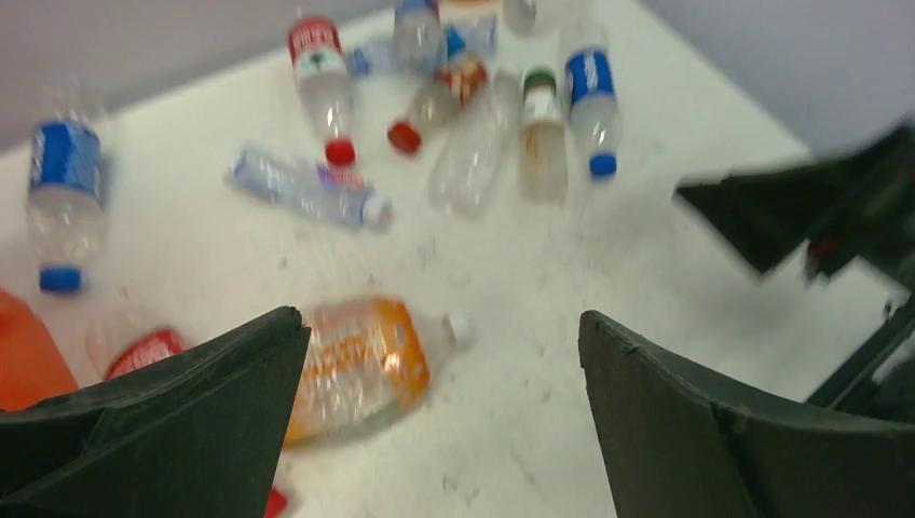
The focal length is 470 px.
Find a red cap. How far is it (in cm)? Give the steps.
Position in the image: (405, 139)
Endpoints: (391, 125), (416, 150)
Size in the image = √((416 - 391)² + (150 - 125)²) = 35 px
Actual size ≈ 3.8 cm
Distance from the camera = focal length · actual size / size in the image = 470 · 3.8 / 35 = 51.0 cm
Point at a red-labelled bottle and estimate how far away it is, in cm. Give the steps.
Position in the image: (318, 62)
Endpoints: (299, 97), (351, 84)
Size in the image = √((351 - 299)² + (97 - 84)²) = 54 px
Actual size ≈ 6.0 cm
Distance from the camera = focal length · actual size / size in the image = 470 · 6.0 / 54 = 52.2 cm
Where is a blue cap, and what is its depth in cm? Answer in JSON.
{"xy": [58, 277], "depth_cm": 42.7}
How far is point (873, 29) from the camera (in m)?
0.546
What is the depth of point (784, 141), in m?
0.623
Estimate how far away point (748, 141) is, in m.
0.616
